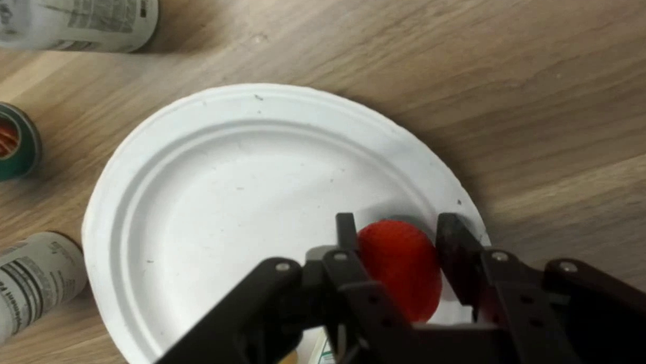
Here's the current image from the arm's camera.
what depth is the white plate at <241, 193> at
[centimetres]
20.1 cm

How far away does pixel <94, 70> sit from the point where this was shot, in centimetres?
20.7 cm

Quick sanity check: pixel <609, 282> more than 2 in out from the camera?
yes

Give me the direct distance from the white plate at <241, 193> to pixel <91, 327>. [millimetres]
160 mm

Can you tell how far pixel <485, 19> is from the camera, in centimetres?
16.0 cm

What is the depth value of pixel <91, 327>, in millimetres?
264 mm

